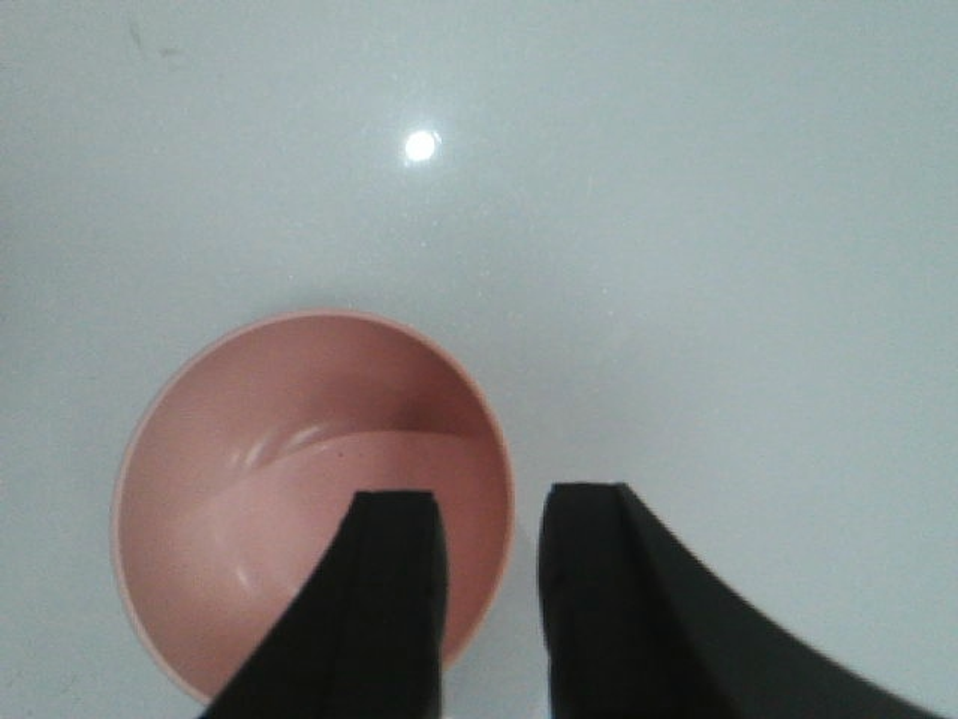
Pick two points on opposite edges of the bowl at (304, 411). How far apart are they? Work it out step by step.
True size ≈ 13.3 cm
Opposite edges: (113, 527), (510, 468)
Apparent size = √((510 − 113)² + (527 − 468)²) = 401 px
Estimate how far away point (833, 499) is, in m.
0.288
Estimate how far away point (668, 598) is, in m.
0.082
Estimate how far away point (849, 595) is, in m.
0.279
